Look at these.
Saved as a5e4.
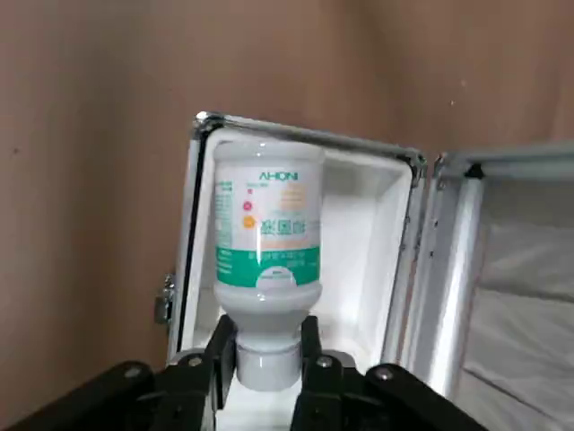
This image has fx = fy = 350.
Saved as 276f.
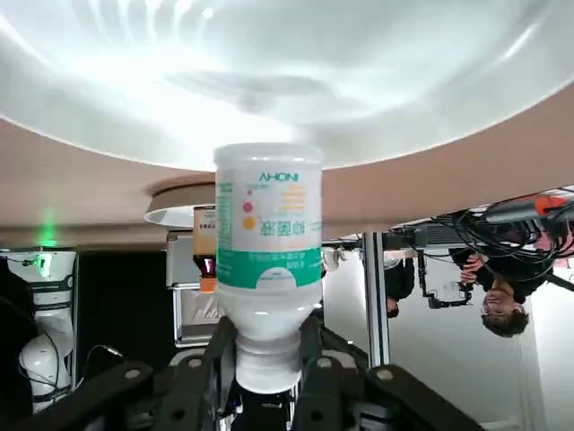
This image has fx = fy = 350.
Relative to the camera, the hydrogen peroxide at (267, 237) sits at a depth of 129 mm.
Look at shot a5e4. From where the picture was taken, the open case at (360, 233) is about 281 mm away.
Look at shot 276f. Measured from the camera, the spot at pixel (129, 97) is 141 mm away.
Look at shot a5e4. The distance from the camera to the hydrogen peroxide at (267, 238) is 128 mm.
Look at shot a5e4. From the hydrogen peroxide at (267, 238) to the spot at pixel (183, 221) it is 108 mm.
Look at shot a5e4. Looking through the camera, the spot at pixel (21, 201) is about 299 mm away.
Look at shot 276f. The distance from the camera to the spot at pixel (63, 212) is 446 mm.
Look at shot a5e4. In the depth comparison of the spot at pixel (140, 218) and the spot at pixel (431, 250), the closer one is the spot at pixel (431, 250).
